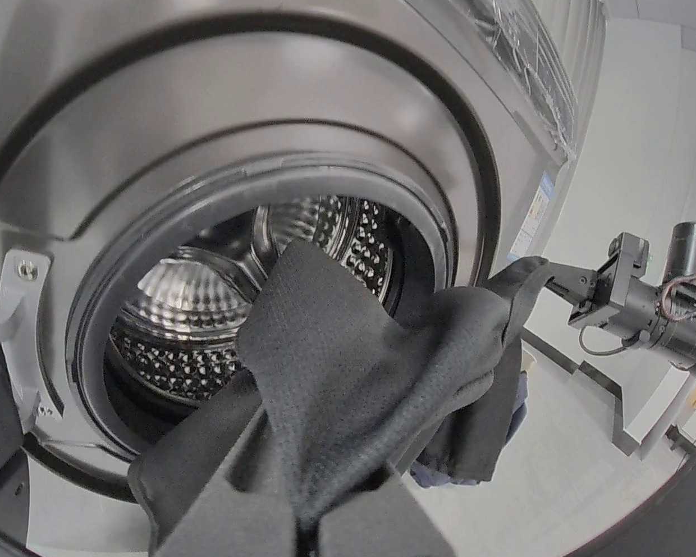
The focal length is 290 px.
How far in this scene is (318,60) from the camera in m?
0.118

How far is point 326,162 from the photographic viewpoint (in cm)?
14.6

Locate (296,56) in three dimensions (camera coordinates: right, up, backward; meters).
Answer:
(-0.022, 0.104, -0.111)

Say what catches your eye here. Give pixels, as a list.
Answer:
- plain white wall (648, 122)

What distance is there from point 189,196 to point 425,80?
154mm

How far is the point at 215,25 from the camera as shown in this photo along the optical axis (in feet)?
0.269

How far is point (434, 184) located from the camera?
0.711 ft

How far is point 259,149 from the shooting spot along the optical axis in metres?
0.126

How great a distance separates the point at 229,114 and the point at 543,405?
180.2 centimetres

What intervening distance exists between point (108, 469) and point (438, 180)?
0.371 meters

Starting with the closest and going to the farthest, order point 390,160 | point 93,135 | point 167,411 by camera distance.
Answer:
point 93,135, point 390,160, point 167,411

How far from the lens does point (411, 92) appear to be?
15.6 centimetres

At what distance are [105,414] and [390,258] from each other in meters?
0.287

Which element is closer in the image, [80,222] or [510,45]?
[80,222]

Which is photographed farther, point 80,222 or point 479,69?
point 479,69

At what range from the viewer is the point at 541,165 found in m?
0.286

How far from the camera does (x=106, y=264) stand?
0.358ft

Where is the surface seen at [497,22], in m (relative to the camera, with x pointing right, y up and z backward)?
(0.112, 0.167, -0.144)
